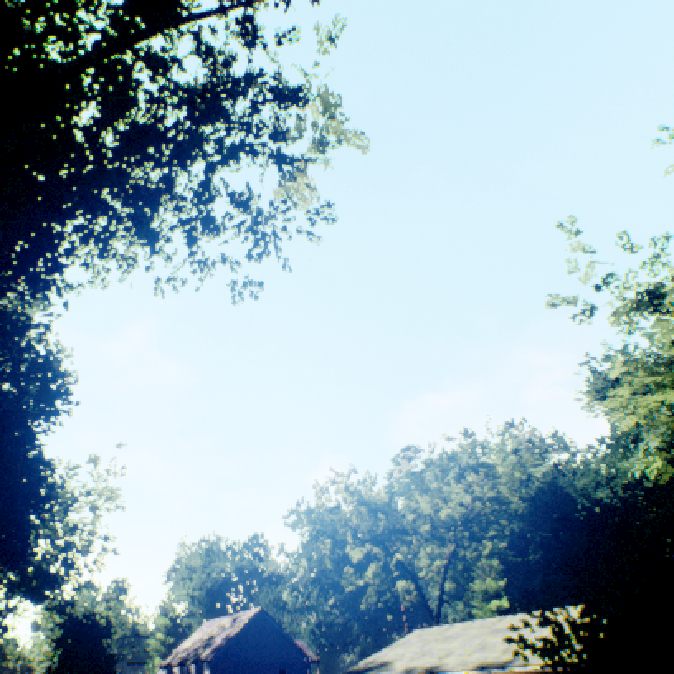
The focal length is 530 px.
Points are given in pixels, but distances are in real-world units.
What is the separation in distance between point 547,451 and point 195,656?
1943 inches

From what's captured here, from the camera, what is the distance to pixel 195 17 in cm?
1329

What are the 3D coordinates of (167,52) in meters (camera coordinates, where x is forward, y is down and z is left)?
(9.80, -4.94, 3.02)

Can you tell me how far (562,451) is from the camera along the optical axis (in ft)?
244

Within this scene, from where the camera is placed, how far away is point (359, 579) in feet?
136

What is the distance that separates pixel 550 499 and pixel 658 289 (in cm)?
2700

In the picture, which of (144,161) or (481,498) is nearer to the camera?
(144,161)

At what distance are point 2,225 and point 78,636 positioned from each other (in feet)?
64.4

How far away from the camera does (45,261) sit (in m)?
19.9

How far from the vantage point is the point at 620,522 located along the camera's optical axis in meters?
5.58

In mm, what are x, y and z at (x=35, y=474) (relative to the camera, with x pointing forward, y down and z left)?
(30665, 8612, 18961)

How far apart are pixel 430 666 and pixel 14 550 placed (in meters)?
25.7

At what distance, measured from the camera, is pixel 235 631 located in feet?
143

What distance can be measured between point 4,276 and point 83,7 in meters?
10.2

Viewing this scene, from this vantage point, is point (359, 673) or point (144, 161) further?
point (359, 673)

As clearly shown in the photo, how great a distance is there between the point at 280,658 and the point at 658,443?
40656 millimetres

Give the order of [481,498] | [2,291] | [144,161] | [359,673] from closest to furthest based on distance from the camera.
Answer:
[144,161], [2,291], [359,673], [481,498]

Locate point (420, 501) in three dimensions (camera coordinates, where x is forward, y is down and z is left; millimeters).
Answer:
(41366, 13101, -6549)

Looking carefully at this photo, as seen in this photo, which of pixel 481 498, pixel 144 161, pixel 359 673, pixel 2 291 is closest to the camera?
pixel 144 161

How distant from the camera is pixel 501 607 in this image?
59.8m

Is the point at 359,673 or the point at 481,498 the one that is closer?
the point at 359,673

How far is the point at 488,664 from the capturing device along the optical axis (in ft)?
58.7

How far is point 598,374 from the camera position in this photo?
66.2 meters
